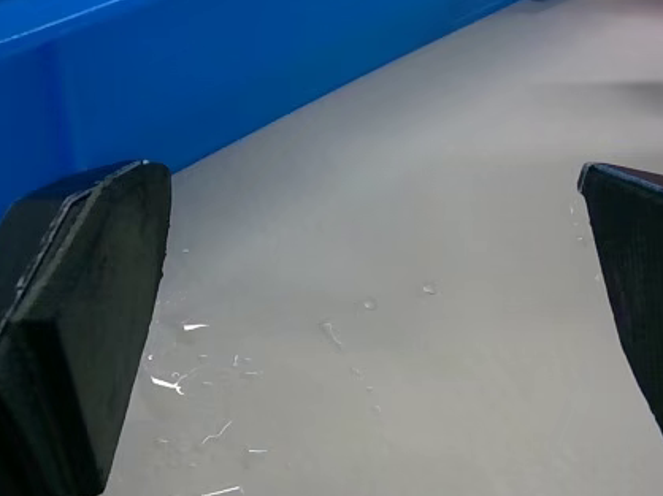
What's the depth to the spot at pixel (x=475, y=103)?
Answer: 222 mm
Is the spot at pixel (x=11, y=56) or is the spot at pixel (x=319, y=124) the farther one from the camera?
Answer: the spot at pixel (x=319, y=124)
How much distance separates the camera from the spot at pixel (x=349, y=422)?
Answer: 156 mm
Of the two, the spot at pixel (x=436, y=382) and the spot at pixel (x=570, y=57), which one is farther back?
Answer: the spot at pixel (x=570, y=57)
